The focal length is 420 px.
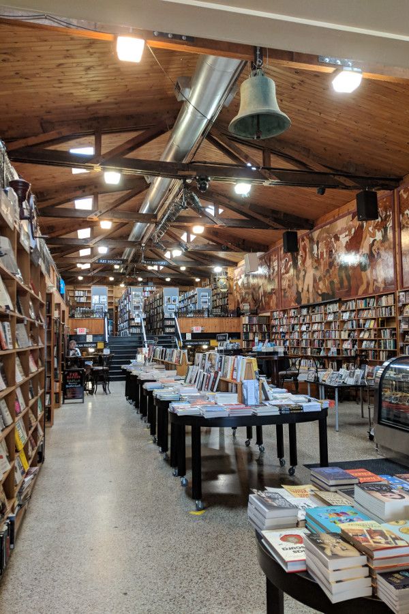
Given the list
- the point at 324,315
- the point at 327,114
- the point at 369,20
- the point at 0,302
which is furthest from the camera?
the point at 324,315

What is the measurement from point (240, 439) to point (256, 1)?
17.4 feet

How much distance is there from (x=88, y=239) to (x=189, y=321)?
5047mm

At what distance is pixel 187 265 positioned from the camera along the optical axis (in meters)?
19.4

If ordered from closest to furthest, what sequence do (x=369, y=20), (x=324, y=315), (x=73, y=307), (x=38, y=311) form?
(x=369, y=20) < (x=38, y=311) < (x=324, y=315) < (x=73, y=307)

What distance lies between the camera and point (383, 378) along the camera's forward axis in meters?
4.80

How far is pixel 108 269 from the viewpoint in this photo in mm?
25422

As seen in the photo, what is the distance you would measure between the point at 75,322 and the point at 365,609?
17.0m

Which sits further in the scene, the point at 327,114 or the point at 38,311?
the point at 327,114

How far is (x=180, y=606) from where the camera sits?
83.2 inches

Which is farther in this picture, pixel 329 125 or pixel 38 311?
pixel 329 125

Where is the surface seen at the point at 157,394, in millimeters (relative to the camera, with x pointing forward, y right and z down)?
(4562, -509, 955)

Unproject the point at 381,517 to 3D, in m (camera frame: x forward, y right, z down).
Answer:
(1.40, 0.59, 0.70)

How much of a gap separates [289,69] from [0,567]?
271 inches

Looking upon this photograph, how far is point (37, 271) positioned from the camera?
179 inches

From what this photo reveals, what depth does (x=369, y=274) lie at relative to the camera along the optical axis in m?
9.70

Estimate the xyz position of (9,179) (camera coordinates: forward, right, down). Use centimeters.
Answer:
(396, -184, -120)

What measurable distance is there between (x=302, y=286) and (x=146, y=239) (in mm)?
5556

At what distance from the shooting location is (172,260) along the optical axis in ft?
64.8

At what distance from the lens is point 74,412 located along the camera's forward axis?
27.8 feet

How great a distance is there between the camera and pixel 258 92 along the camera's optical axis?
3.48m

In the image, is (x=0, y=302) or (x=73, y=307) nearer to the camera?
(x=0, y=302)

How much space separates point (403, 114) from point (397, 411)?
495cm
